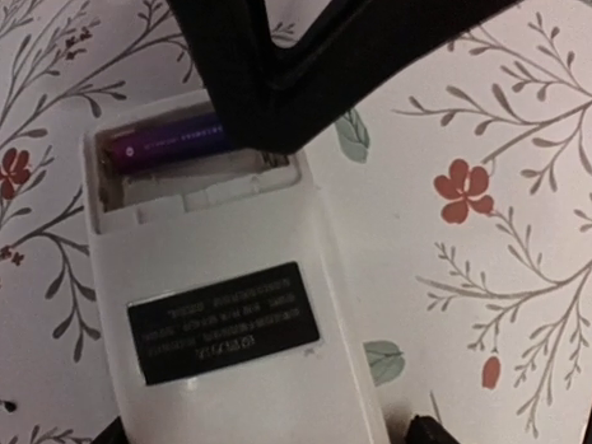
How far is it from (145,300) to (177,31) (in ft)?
0.280

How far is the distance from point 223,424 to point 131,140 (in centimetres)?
6.9

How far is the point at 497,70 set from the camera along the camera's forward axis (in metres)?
0.124

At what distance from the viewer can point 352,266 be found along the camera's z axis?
0.107m

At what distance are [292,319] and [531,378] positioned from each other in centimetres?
7.0

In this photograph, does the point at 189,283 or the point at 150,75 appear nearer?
the point at 189,283

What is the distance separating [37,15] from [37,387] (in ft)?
0.411

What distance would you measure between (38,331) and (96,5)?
0.108m

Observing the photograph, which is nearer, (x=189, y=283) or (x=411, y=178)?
(x=189, y=283)

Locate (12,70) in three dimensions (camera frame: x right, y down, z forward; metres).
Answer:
(-0.096, -0.052, 0.119)

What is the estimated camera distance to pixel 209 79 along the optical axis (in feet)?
0.238

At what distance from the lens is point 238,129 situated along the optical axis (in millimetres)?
83

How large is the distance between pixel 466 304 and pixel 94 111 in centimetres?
11.7

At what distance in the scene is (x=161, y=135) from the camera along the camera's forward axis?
0.328 feet

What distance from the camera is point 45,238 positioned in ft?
0.348

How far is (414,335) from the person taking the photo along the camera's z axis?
0.103m

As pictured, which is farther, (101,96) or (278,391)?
(101,96)

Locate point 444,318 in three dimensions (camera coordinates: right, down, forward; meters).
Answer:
(0.038, 0.024, 0.105)

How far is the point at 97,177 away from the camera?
0.318 ft

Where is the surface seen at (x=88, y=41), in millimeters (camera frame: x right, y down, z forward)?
(-67, -59, 122)

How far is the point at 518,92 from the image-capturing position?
12.2cm
